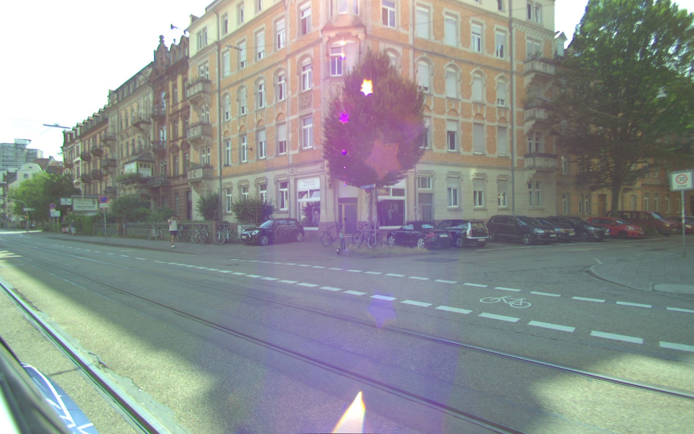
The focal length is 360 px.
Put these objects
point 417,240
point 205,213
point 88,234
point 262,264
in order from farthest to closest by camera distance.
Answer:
point 88,234, point 205,213, point 417,240, point 262,264

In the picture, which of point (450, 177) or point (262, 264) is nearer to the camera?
point (262, 264)

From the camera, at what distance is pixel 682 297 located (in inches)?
272

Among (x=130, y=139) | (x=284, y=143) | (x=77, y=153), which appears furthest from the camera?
(x=77, y=153)

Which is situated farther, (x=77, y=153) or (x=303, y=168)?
(x=77, y=153)

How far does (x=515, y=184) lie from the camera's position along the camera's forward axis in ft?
94.1

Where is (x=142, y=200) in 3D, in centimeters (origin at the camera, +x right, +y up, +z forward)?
(-1992, 148, 3612)

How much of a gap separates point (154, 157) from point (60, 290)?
1488 inches

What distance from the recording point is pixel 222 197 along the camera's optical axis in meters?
31.7

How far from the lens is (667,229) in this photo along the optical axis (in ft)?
88.0

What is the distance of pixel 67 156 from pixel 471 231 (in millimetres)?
79443

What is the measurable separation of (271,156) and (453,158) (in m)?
13.3

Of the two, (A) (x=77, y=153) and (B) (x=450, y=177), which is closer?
(B) (x=450, y=177)

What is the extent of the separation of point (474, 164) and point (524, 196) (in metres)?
5.84

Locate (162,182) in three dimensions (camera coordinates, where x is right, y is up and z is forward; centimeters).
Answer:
(-1987, 362, 4008)

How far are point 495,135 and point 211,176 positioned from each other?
79.7ft

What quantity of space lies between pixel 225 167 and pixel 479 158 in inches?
830

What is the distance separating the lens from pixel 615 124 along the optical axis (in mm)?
23975

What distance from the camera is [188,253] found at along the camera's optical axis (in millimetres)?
17220

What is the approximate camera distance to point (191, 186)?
1334 inches

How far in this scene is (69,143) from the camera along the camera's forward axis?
6881cm

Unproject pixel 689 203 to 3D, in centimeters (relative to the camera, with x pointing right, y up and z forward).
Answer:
(4078, 143, 4225)

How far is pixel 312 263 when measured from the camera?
12.7 metres
